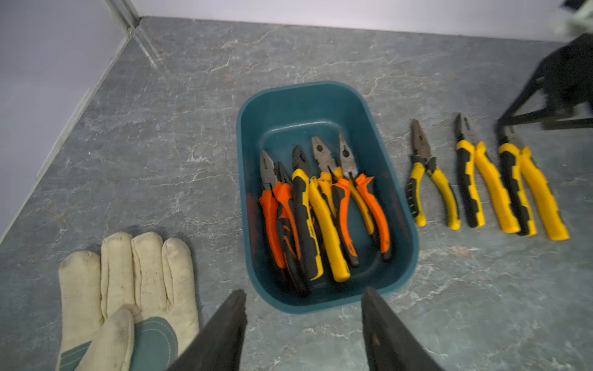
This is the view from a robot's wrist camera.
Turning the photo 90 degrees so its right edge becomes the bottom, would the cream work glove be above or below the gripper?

above

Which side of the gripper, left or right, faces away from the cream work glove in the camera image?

right

